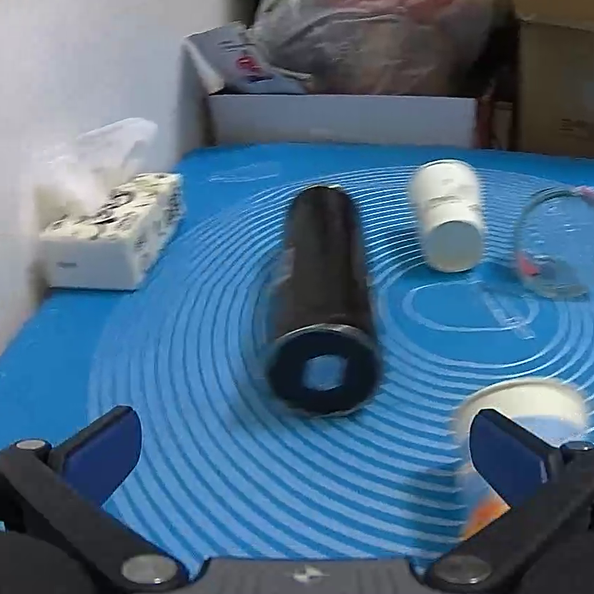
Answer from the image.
The small white cup near column 446, row 224 should sit in the middle of the final image. Trimming is not allowed, only adding canvas: which side, right or left?
A: right B: left
A: right

Suppose the picture is mirrored top-to-bottom. Is the black flask then to the left or right of the printed paper cup near column 521, row 402?
A: left B: right
A: left

Imagine wiping the image blank with a sideways stroke beginning at the right border. Does the small white cup near column 446, row 224 vanish ahead of the centre point?
A: yes B: no
A: yes

If you ran np.fliplr on the photo, which side would the printed paper cup near column 521, row 402 appear on, right or left?
A: right B: left
B: left

Measuring x from the photo's centre, increasing to the right, is the tissue box near column 107, row 237's horizontal error negative or positive?
A: negative B: positive
A: negative

In a depth visualization where nearer surfaces are drawn brighter, which would appear brighter, the small white cup near column 446, row 224 or the printed paper cup near column 521, row 402?
A: the small white cup B: the printed paper cup
B: the printed paper cup

